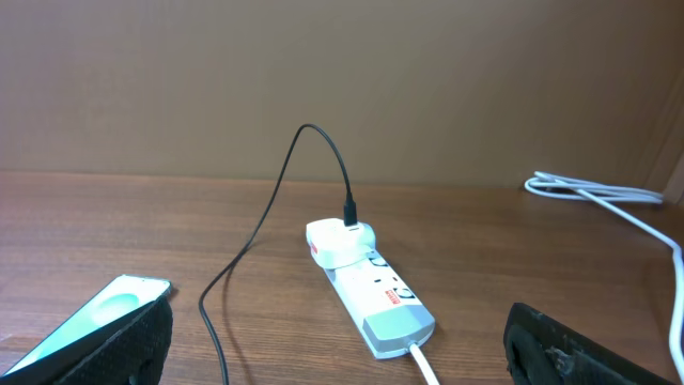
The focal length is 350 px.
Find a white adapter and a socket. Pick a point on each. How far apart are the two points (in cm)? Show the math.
White adapter: pixel (342, 241), depth ~ 36.8 cm
Socket: pixel (369, 283), depth ~ 35.4 cm
Gap across the image ~ 5.0 cm
Depth gap = 36.8 - 35.4 = 1.4 cm
Straight-line distance = sqrt(gap across the image**2 + depth gap**2) = sqrt(5.0**2 + 1.4**2) = 5.2 cm
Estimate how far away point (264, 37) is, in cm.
55.7
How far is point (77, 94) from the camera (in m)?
0.611
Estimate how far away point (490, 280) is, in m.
0.403
